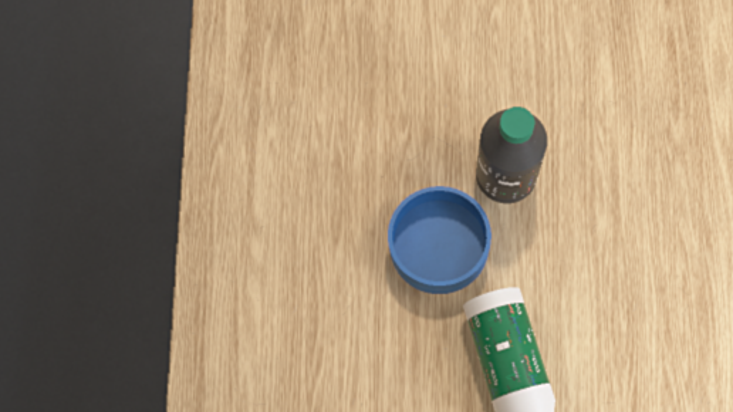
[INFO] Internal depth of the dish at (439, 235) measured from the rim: 3.0 cm
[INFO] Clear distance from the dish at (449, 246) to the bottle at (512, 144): 2.1 cm
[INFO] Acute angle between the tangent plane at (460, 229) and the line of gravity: 90 deg
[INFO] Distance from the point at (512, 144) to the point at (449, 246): 13.6 cm
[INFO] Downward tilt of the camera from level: 71 deg
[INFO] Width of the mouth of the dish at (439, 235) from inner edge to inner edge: 9.0 cm
